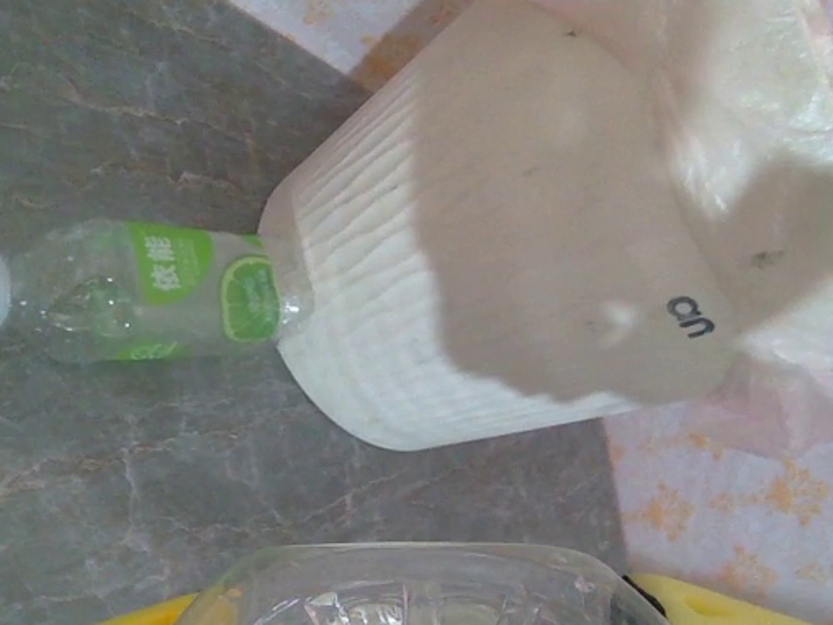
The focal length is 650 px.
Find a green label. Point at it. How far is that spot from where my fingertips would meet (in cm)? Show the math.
Where the fingertips would meet: pixel (427, 612), depth: about 9.4 cm
Green label: pixel (174, 257), depth: about 29.1 cm
Forward = object depth - fingertip depth = 29.1 - 9.4 = 19.7 cm
Right of the fingertips: about -11.2 cm
Down from the fingertips: about -8.8 cm
Distance = sqrt(forward^2 + right^2 + down^2) = sqrt(19.7^2 + (-11.2)^2 + (-8.8)^2) = 24.3 cm
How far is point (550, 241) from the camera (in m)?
0.260
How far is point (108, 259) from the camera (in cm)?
27.0
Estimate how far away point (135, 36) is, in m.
0.378
